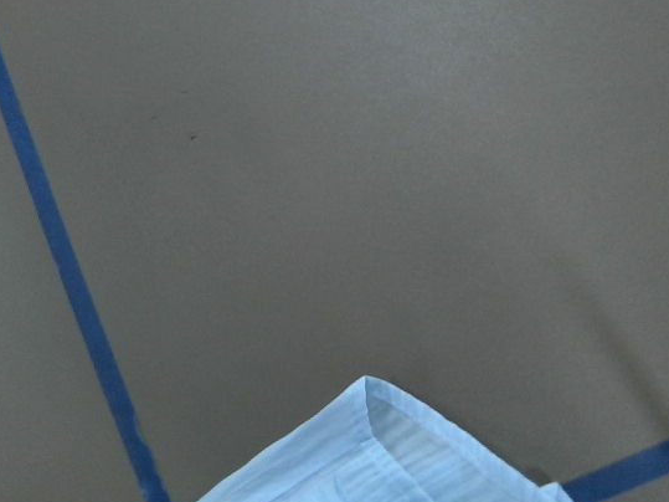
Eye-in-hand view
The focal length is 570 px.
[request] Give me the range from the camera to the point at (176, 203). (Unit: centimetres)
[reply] 23.9
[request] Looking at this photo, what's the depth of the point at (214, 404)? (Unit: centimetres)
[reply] 22.6
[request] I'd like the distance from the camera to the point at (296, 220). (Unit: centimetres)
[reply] 23.1
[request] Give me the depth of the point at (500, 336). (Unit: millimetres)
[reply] 211
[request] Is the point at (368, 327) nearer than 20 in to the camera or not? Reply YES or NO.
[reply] YES
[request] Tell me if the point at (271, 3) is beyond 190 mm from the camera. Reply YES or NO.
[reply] YES
